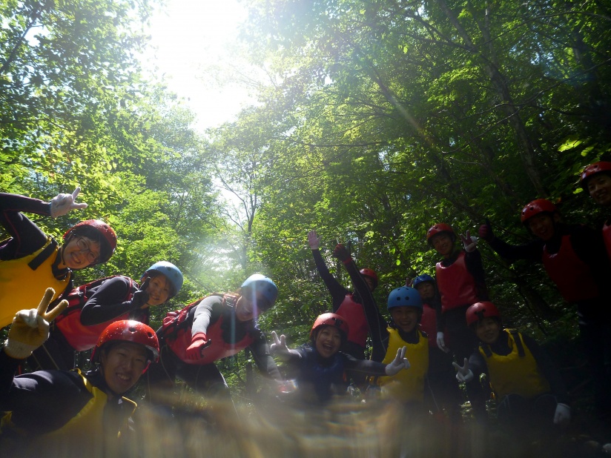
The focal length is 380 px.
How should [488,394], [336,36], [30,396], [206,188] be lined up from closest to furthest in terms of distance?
[30,396] → [488,394] → [336,36] → [206,188]

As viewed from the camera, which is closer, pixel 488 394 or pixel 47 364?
pixel 47 364

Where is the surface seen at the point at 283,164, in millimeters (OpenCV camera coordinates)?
(-658, -1959, 11335)

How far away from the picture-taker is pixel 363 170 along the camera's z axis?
27.1 feet

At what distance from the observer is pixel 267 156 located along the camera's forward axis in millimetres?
12819

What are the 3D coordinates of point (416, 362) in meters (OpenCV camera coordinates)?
(1.44, 1.73, 4.87)

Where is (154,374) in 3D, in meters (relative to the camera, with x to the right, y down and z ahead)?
(-1.93, 1.87, 4.82)

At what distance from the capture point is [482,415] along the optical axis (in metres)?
5.04

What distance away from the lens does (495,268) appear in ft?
27.6

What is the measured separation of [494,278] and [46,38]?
12.5 metres

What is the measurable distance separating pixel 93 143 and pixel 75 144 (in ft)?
1.56

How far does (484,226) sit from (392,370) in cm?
243

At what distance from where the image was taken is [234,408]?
15.8 ft

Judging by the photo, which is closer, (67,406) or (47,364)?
(67,406)

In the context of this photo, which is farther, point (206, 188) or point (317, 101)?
point (206, 188)

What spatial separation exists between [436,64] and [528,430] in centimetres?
718

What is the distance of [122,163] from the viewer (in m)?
12.5

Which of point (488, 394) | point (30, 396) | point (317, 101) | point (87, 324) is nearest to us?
point (30, 396)

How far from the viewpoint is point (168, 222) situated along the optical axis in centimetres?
2177

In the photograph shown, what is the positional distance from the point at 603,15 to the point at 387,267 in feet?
22.1

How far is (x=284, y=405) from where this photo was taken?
15.4 feet

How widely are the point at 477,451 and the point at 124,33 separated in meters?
13.2

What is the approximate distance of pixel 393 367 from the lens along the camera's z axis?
4232 millimetres
